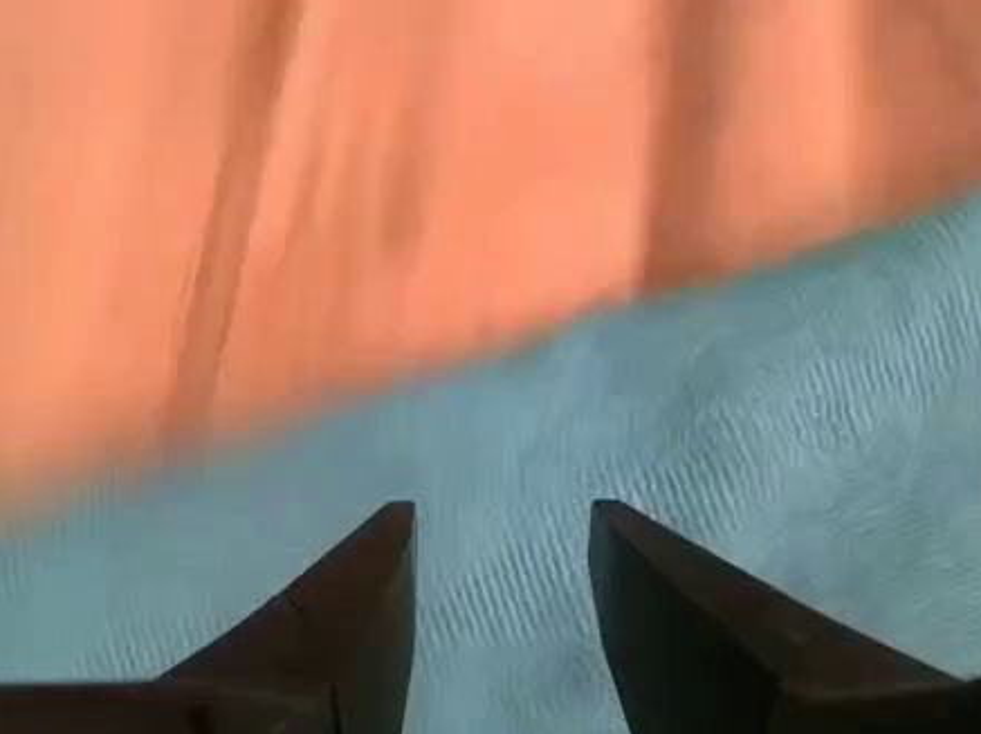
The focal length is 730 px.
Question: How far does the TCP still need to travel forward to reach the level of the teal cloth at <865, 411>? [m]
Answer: ~0.040 metres

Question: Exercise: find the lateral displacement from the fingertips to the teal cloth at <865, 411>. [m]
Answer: 0.077 metres to the right

